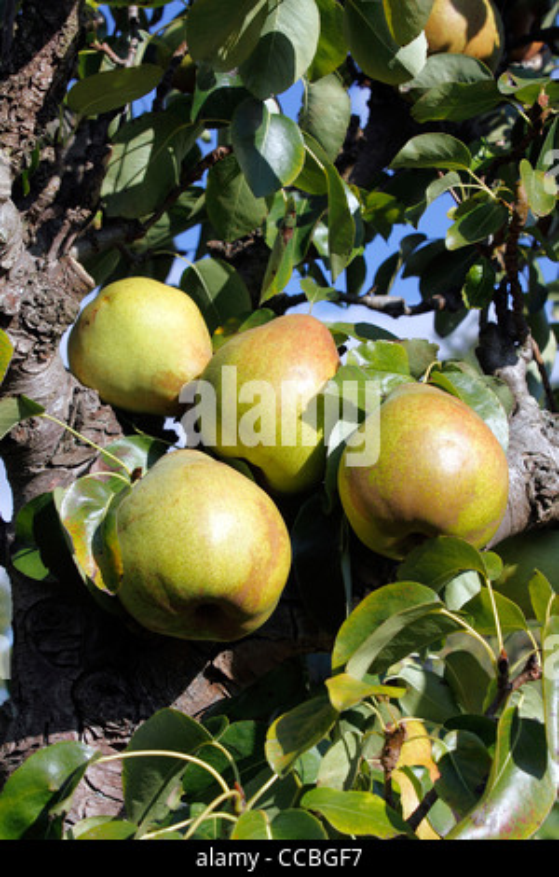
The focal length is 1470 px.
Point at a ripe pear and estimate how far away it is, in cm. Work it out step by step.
Position in the image: (200, 549)
Edges: (170, 454), (230, 640)
Apparent size = sqrt((230 - 170)^2 + (640 - 454)^2) = 195 px
True size ≈ 7.8 cm
Depth = focal length * true size / apparent size = 1470 * 7.8 / 195 = 58.8 cm
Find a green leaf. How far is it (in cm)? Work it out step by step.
Position in the image: (319, 562)
Edges: (310, 497), (328, 631)
Apparent size = sqrt((328 - 310)^2 + (631 - 497)^2) = 135 px
True size ≈ 5.7 cm
Depth = focal length * true size / apparent size = 1470 * 5.7 / 135 = 62.1 cm
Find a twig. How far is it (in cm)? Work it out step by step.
Position in the image: (366, 301)
Edges: (267, 301), (446, 305)
Apparent size = sqrt((446 - 267)^2 + (305 - 301)^2) = 179 px
True size ≈ 10.5 cm
Depth = focal length * true size / apparent size = 1470 * 10.5 / 179 = 86.2 cm
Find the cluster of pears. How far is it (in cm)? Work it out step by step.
Position in the image: (237, 514)
Edges: (73, 372), (502, 514)
Apparent size = sqrt((502 - 73)^2 + (514 - 372)^2) = 452 px
True size ≈ 18.4 cm
Depth = focal length * true size / apparent size = 1470 * 18.4 / 452 = 59.8 cm
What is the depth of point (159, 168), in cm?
75.7
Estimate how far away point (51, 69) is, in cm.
67.7
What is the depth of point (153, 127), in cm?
76.1
